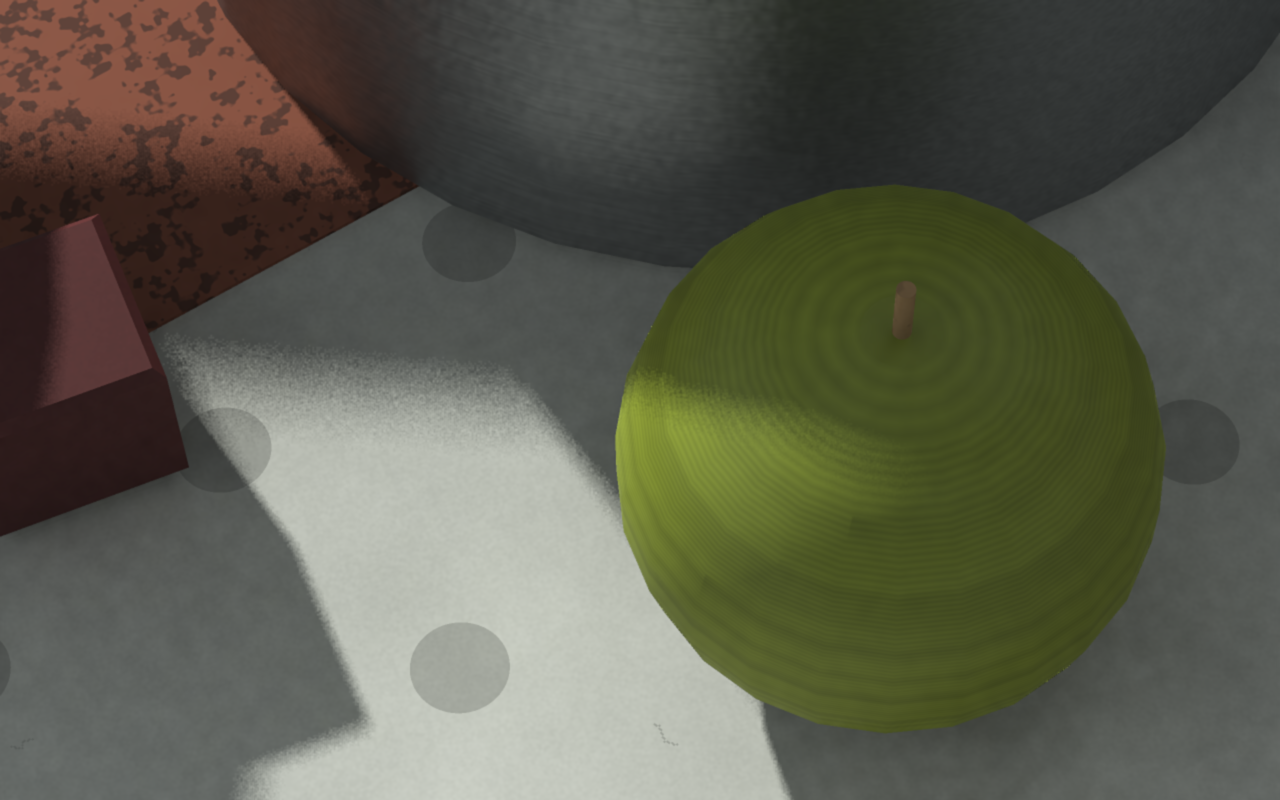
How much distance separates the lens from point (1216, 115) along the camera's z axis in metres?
0.557

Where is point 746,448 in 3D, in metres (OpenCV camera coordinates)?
(0.013, 0.006, 0.460)

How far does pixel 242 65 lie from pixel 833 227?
12.7 cm

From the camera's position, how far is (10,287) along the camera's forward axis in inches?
20.05

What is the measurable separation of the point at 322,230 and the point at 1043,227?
0.108 meters

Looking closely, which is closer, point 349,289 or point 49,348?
point 49,348

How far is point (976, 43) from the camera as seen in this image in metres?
0.496

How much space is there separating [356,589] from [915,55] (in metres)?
0.110

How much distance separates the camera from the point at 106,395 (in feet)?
1.647

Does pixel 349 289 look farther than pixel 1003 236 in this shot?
Yes

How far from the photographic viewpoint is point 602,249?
21.42 inches

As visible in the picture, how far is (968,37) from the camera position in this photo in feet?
1.622

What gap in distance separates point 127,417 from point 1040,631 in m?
0.132

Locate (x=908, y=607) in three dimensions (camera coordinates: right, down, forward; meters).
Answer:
(0.034, 0.026, 0.459)

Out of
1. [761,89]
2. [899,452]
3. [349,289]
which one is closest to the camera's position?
[899,452]

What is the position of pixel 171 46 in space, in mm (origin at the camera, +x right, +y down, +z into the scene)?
(-72, -55, 564)

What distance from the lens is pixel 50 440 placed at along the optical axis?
0.505m

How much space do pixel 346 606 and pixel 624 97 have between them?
8.2cm

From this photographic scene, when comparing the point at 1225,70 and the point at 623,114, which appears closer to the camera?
the point at 623,114

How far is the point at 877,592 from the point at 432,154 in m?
0.118

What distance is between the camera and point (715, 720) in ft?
1.669

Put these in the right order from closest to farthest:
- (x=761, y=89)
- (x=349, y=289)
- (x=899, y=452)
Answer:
(x=899, y=452)
(x=761, y=89)
(x=349, y=289)

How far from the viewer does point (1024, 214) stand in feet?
1.787
